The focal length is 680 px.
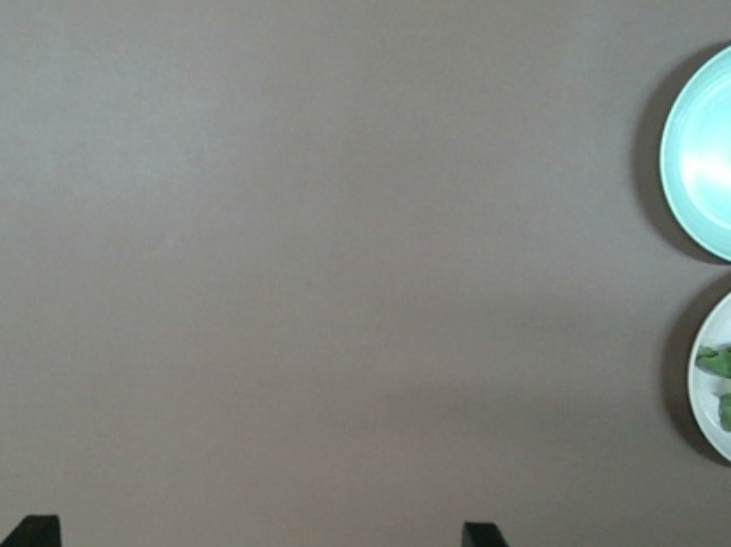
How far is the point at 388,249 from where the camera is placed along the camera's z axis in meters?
0.625

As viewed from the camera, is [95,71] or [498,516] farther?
[498,516]

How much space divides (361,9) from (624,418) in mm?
445

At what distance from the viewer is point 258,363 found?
627 millimetres

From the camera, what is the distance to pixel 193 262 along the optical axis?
2.015 feet

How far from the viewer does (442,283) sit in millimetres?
631

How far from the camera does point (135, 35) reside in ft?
1.940

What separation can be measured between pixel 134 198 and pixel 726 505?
0.631m

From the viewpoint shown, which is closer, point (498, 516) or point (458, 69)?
point (458, 69)

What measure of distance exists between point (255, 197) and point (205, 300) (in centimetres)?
10.5

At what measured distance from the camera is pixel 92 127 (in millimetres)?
596

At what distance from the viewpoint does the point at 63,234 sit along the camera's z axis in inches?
23.77

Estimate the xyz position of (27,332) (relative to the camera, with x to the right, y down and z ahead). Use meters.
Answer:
(-0.318, 0.055, 0.610)

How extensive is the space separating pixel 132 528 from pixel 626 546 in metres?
0.480

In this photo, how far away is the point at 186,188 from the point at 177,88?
88mm

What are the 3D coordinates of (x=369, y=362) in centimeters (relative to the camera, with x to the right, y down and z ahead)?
(0.2, 8.3, 63.4)

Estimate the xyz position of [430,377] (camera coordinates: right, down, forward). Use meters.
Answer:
(0.059, 0.098, 0.639)

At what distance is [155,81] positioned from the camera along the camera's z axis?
596mm

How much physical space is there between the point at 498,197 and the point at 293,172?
0.610ft

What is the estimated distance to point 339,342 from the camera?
63.0 centimetres
